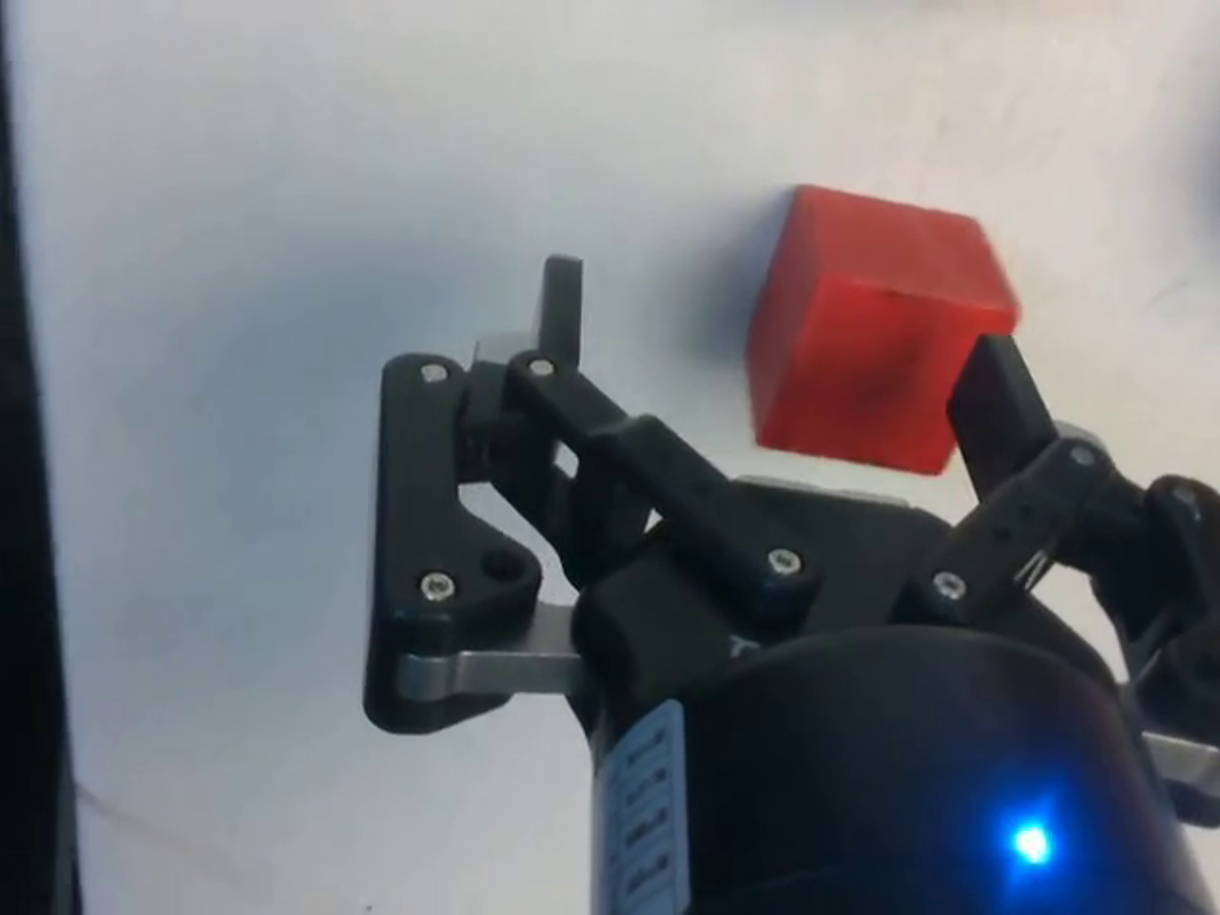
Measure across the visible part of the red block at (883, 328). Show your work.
Real size ~ 6.8 cm
Endpoints: (857, 462), (907, 206)
Size in the image = sqrt((907 - 857)**2 + (462 - 206)**2) = 261 px
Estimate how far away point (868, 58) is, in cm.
28.2
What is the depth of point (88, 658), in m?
0.41
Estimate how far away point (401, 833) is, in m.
0.47
